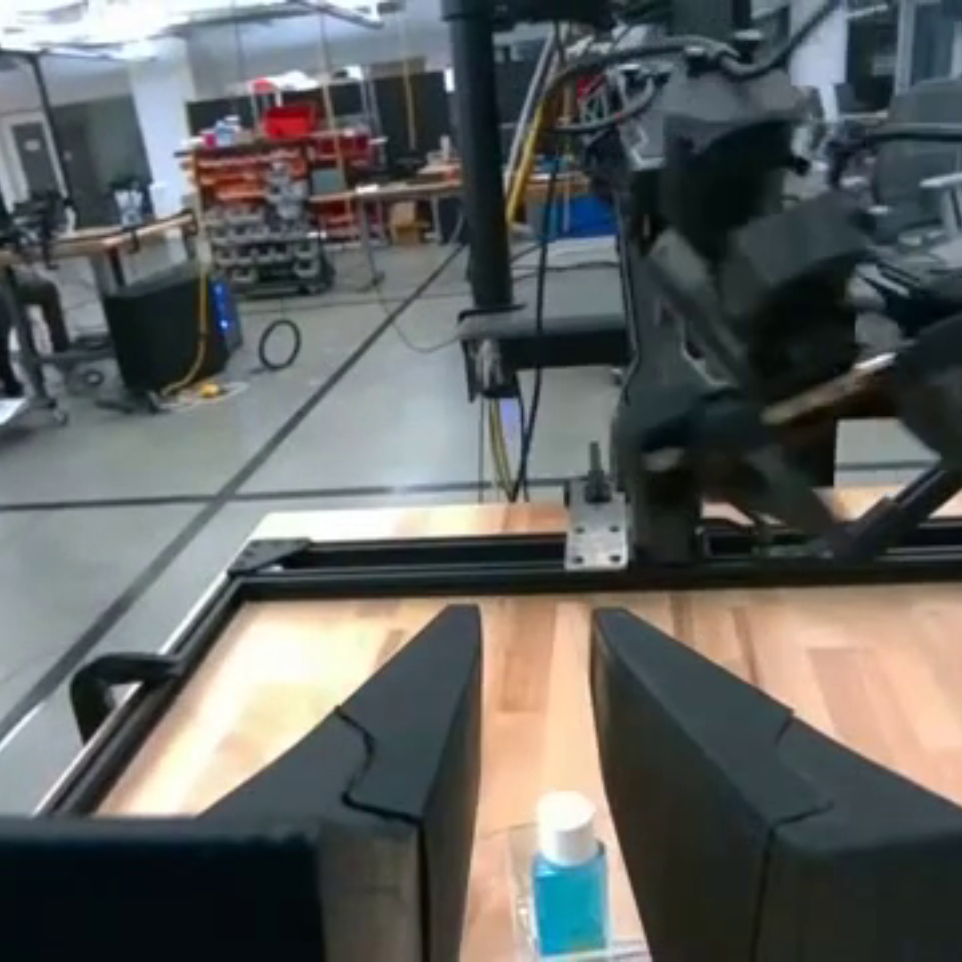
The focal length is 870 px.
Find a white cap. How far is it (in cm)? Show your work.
Location: (565, 805)
Edges: (563, 791), (569, 863)
Size in pixels = √((569 - 563)² + (863 - 791)²) = 72 px
Real size ≈ 2.8 cm
Depth = focal length · real size / size in pixels = 870 · 2.8 / 72 = 33.8 cm
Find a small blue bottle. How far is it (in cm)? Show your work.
Location: (570, 867)
Edges: (532, 874), (604, 872)
Size in pixels = √((604 - 532)² + (874 - 872)²) = 72 px
Real size ≈ 3.0 cm
Depth = focal length · real size / size in pixels = 870 · 3.0 / 72 = 36.2 cm
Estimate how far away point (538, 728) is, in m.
0.556
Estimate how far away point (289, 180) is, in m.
5.275
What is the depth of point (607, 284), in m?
1.078
